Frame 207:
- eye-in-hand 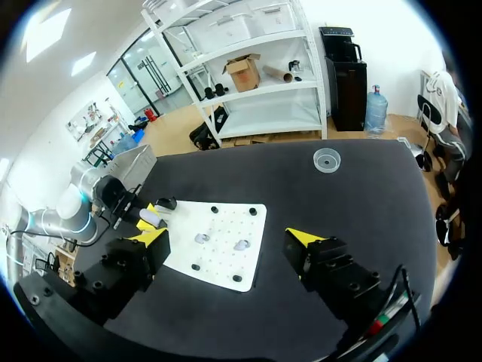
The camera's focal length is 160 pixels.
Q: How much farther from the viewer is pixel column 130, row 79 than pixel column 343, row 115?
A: Roughly 188.5 centimeters.
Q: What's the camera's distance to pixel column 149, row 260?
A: Roughly 7.1 centimeters.
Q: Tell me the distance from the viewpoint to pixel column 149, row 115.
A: Roughly 380.0 centimeters.
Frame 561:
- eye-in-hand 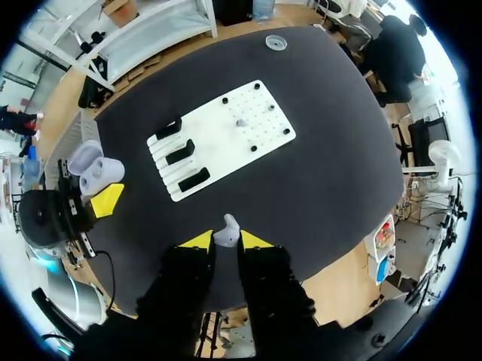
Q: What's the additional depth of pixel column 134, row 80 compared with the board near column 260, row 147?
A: Roughly 79.1 centimeters.
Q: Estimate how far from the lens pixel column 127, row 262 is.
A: Roughly 33.0 centimeters.
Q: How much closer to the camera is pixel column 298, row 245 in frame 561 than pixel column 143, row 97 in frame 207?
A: 316.8 centimeters.
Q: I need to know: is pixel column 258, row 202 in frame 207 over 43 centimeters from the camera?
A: Nope.
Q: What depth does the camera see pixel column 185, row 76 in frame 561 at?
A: Roughly 33.1 centimeters.
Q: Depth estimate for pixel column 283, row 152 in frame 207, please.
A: Roughly 36.3 centimeters.
